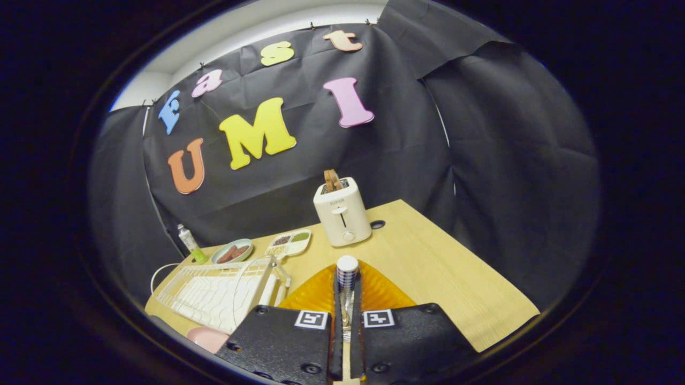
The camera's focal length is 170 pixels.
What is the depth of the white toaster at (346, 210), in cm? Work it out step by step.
Physical span ≈ 11.9 cm
Edge pixels: (320, 220), (363, 205)
Span in the image = √((363 - 320)² + (220 - 205)²) = 46 px
Distance = focal length × physical span / span in the image = 170 × 11.9 / 46 = 44.0 cm
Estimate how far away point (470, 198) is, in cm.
71.1
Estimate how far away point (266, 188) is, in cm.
72.8
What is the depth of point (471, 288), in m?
0.17
